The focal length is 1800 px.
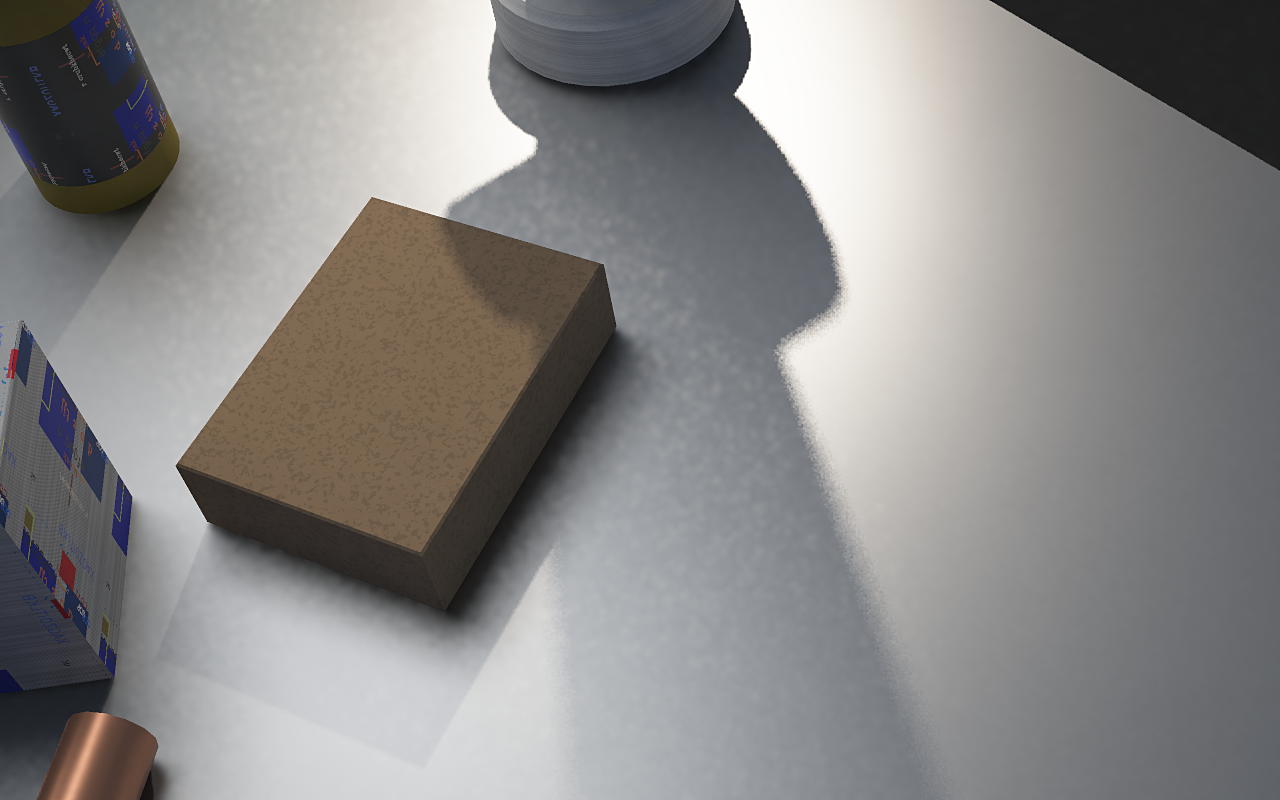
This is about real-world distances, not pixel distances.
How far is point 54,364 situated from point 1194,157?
0.404 m

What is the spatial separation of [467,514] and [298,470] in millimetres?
54

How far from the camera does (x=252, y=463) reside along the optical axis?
0.552 meters

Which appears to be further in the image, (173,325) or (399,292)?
(173,325)

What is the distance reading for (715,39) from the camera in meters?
0.684

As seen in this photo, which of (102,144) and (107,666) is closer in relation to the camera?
(107,666)

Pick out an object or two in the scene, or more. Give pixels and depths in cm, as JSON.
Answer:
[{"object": "box", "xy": [402, 400], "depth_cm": 56.0}]

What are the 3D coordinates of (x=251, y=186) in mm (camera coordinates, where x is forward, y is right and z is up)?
(673, -145, 80)

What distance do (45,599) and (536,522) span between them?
14.8 centimetres

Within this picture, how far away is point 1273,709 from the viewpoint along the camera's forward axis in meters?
0.500

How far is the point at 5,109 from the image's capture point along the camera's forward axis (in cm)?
63.6

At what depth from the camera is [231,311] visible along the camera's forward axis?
63.6cm

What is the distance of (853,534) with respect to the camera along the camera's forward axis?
550 millimetres

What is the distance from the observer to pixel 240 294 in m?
0.641

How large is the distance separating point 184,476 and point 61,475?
0.134 feet

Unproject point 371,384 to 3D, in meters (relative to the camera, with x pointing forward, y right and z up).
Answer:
(0.565, -0.084, 0.005)

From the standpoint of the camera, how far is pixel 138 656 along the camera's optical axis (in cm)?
55.5

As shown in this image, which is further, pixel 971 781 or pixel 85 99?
pixel 85 99
